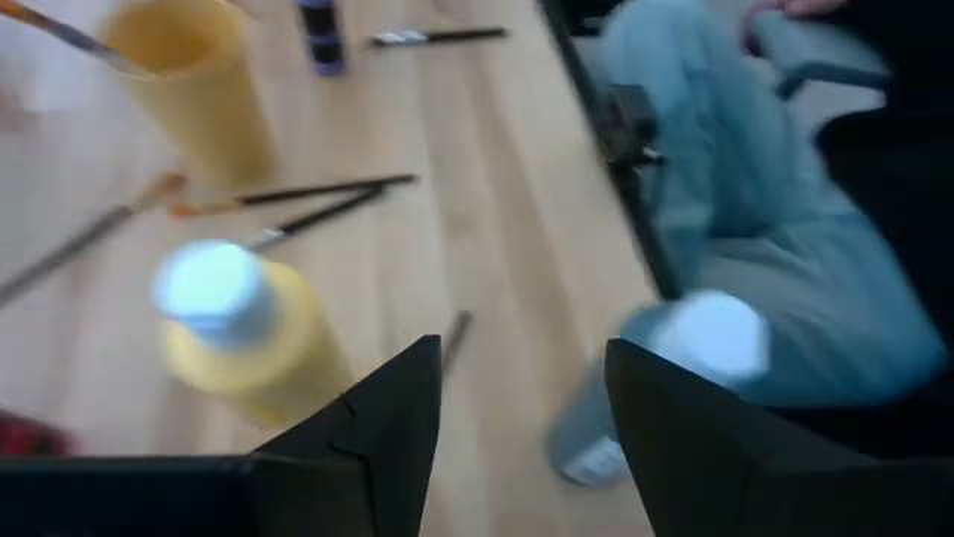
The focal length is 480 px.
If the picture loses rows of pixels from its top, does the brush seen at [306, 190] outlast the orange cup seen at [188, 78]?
Yes.
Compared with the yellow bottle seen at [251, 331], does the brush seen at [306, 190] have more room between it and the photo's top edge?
No.
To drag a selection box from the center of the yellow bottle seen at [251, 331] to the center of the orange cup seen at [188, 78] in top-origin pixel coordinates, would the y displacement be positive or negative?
Negative.
